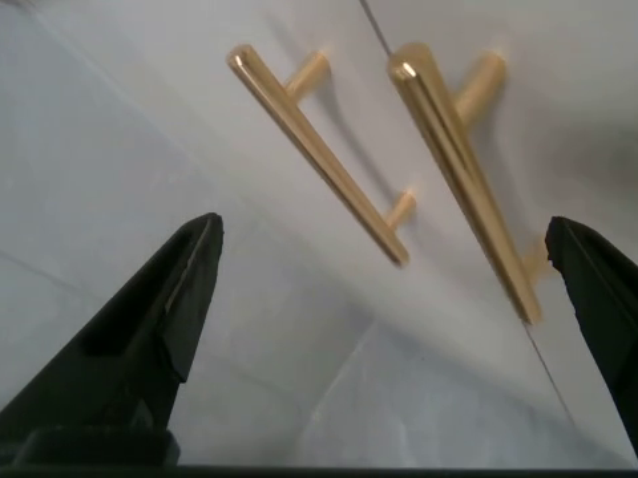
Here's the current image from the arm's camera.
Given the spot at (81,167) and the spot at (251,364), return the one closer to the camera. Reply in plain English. The spot at (81,167) is the nearer one.
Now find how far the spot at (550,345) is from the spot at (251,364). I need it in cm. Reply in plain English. Estimated: 54.0 cm.
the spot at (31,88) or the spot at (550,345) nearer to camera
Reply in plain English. Pretty sure it's the spot at (550,345).
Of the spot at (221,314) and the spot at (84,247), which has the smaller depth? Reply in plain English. The spot at (84,247).
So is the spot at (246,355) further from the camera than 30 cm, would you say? yes
